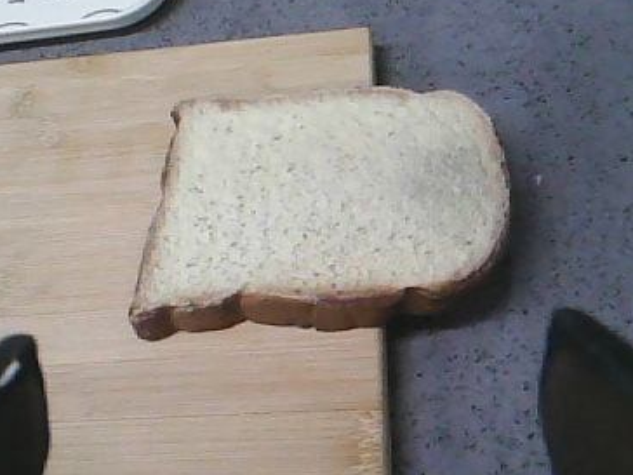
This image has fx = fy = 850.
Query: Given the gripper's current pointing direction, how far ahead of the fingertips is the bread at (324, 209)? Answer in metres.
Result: About 0.198 metres.
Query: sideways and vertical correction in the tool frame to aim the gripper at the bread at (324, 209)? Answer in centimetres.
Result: Right by 1.1 centimetres, down by 6.3 centimetres.
